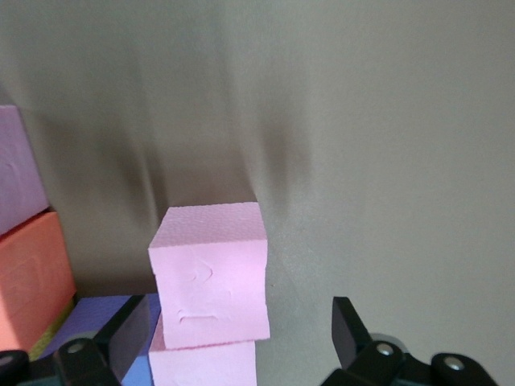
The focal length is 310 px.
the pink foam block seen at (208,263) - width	5.4 cm
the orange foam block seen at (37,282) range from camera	17.8 cm
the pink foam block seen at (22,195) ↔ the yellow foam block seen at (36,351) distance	8.9 cm
